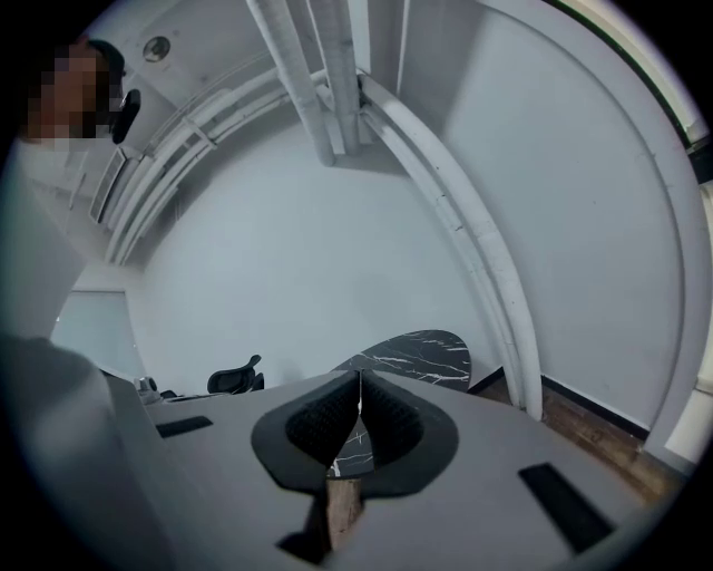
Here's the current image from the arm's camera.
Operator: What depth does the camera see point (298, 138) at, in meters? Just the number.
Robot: 1.183
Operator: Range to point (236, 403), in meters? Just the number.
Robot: 0.057
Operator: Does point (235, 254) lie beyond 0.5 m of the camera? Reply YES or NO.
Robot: YES
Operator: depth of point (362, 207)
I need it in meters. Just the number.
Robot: 1.106
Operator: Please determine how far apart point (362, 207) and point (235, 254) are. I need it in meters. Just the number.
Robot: 1.086
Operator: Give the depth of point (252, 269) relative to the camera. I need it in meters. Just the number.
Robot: 1.178
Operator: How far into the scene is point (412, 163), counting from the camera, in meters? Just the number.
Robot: 0.711
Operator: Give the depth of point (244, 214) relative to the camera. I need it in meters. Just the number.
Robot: 1.205
